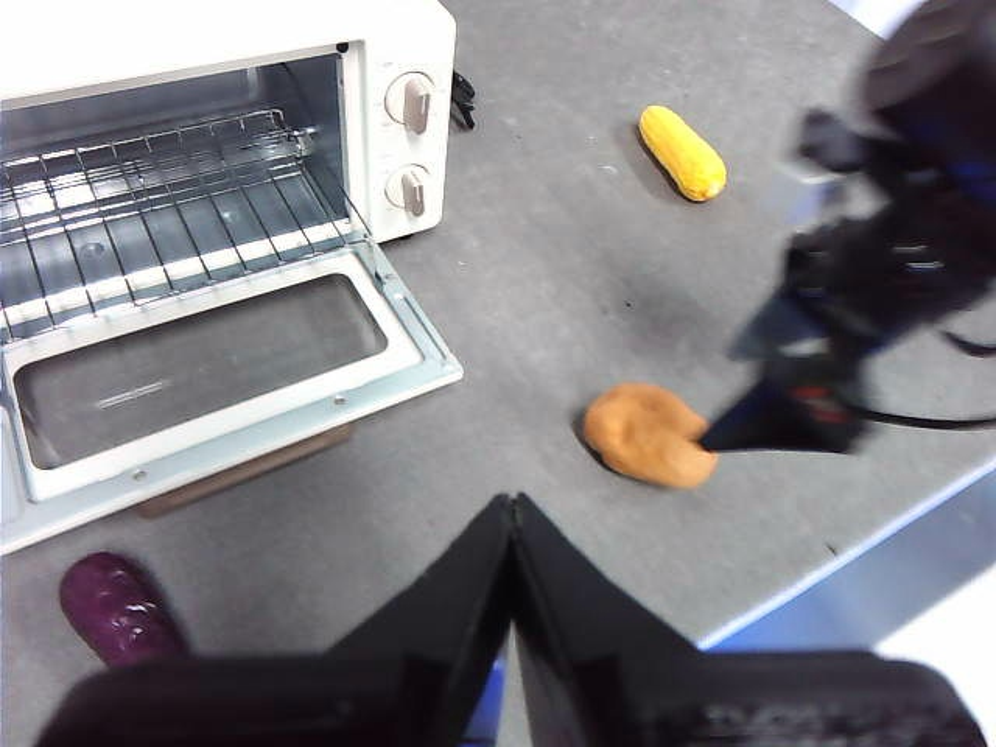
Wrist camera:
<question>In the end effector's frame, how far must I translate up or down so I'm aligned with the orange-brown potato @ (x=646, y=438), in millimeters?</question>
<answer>133 down</answer>
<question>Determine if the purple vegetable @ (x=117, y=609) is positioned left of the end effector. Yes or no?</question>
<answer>yes</answer>
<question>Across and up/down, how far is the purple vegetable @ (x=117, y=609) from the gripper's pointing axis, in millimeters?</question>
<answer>209 left, then 178 down</answer>
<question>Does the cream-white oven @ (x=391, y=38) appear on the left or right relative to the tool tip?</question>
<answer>left</answer>
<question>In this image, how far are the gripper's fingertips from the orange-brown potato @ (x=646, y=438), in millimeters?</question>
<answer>358</answer>
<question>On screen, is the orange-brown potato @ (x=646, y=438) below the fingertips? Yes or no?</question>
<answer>no</answer>
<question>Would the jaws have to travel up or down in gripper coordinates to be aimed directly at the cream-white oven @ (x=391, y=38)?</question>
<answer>up</answer>
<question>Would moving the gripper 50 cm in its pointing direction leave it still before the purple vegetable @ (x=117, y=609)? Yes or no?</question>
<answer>no</answer>
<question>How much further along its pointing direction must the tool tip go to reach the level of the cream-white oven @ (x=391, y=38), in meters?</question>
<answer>0.376</answer>
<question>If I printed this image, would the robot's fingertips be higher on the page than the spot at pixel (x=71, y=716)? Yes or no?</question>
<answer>yes</answer>
